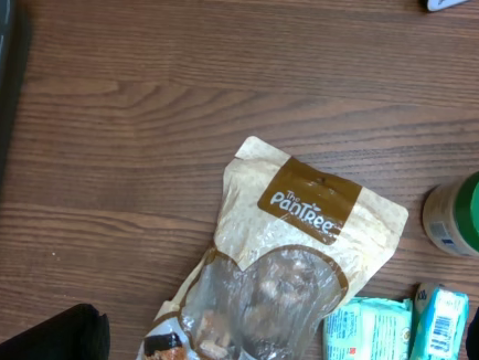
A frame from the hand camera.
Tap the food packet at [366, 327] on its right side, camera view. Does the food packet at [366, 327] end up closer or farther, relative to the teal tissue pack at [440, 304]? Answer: Farther
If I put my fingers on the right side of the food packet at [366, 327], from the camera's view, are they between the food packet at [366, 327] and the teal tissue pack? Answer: Yes
